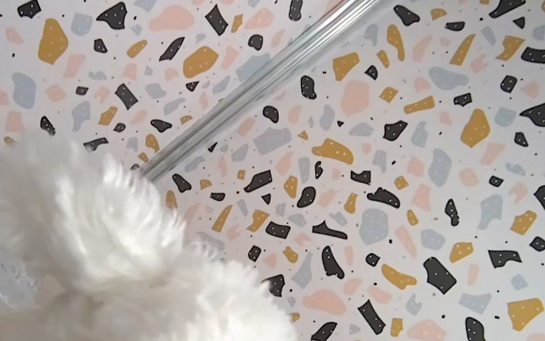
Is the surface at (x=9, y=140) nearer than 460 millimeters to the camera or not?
no
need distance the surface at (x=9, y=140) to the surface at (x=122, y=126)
Around 192 millimeters.
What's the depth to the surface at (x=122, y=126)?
It's roughly 801 millimeters from the lens.
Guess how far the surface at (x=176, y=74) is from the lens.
The camera is 794 millimeters from the surface at (x=176, y=74).
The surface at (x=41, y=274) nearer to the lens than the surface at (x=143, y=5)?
yes
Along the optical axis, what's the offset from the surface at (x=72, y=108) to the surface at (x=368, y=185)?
About 139 millimeters further away.
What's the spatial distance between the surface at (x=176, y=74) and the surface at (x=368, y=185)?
I get 381 millimeters.
